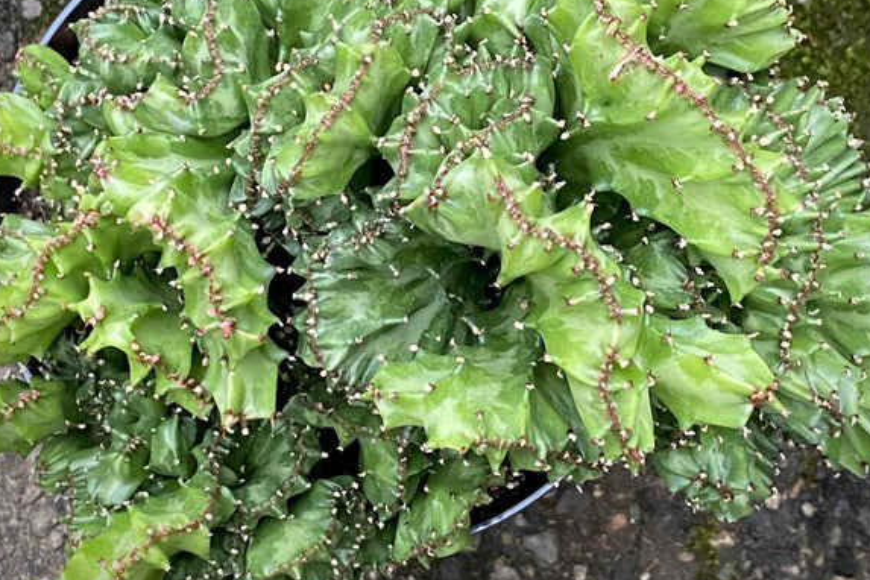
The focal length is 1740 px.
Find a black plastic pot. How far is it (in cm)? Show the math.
Location: (67, 50)
Edges: (63, 14), (550, 483)
Span in the image = sqrt((550 - 63)^2 + (483 - 14)^2) = 676 px
True span: about 18.5 cm
Depth = focal length * true span / span in the image = 1740 * 18.5 / 676 = 47.6 cm
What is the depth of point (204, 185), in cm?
37.7
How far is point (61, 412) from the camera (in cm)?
42.7
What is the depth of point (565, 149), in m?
0.378
